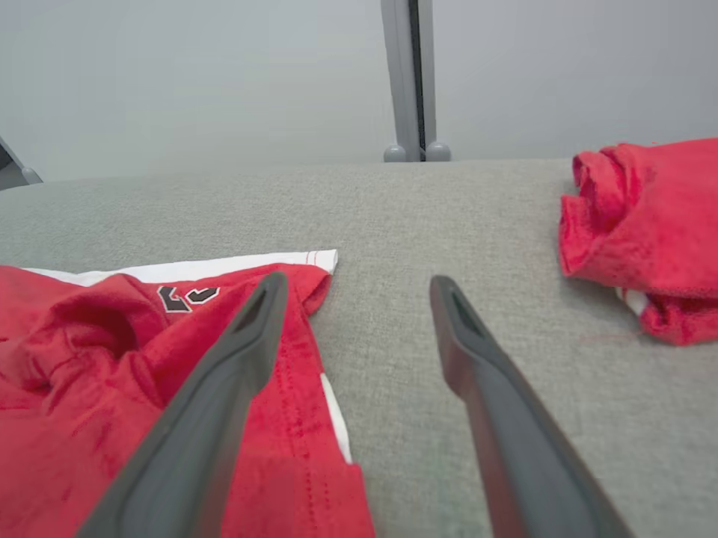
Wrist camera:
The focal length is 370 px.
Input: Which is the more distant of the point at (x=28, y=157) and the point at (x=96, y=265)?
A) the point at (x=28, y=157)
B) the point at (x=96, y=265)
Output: A
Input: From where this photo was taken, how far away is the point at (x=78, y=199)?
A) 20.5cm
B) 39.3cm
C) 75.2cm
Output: B
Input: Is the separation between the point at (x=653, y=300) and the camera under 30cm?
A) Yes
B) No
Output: A
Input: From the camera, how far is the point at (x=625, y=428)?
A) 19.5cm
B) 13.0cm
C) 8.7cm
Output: B
